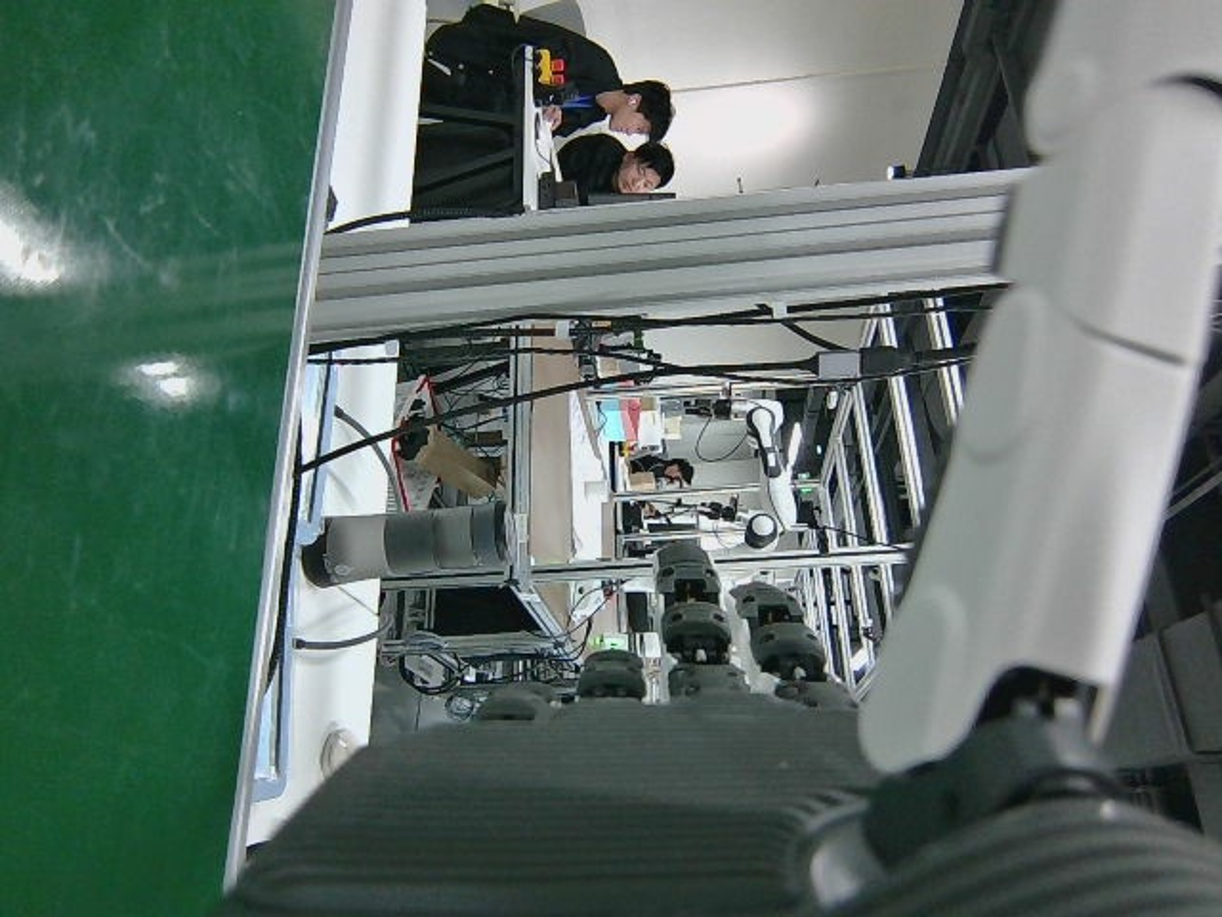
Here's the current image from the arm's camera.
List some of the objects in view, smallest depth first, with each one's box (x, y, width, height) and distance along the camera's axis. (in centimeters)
- aluminum profile beam: [309, 172, 714, 170]; 50.4 cm
- grey cylinder: [302, 501, 206, 85]; 94.7 cm

